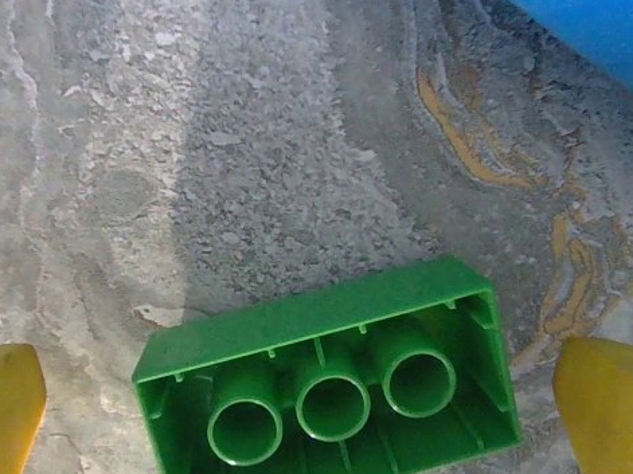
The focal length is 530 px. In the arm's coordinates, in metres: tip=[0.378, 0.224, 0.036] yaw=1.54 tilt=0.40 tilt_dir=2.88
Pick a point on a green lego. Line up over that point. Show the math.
Green lego: at (327, 384)
Where the gripper would land: (300, 367)
Gap right in the picture ~ 0.005 m
Gap up in the picture ~ -0.006 m
Picture right, in the arm's axes = (cos(yaw), sin(yaw)) = (cos(1.54), sin(1.54)) = (0.031, 1.000)
Picture up, in the arm's axes = (-sin(yaw), cos(yaw)) = (-1.000, 0.031)
Move = gap right * picture right + gap up * picture up = 0.005 * (0.031, 1.000) + (-0.006) * (-1.000, 0.031) = (0.006, 0.005) m
New position = tip + move = (0.378, 0.224) + (0.006, 0.005) = (0.384, 0.229) m
Length of the move = sqrt(0.006**2 + 0.005**2) = 0.008 m
Lined up before moving (within 0.02 m)? 0.008 < 0.02, so yes
